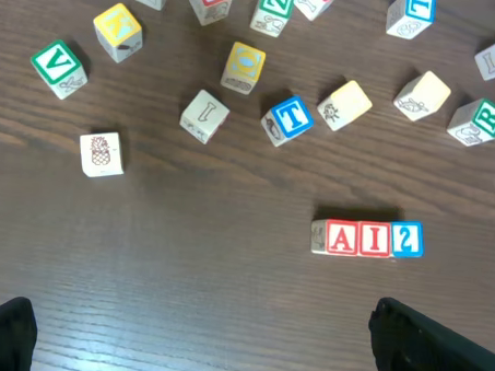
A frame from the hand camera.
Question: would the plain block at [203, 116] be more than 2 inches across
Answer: Nope

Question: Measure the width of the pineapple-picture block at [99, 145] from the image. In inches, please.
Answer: 1.2 inches

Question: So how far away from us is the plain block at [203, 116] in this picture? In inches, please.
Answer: 11.7 inches

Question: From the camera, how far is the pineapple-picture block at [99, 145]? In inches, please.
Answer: 11.2 inches

